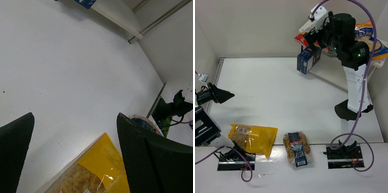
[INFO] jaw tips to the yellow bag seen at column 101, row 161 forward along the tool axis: 3.5 cm
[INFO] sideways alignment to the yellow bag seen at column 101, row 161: 5.2 cm right
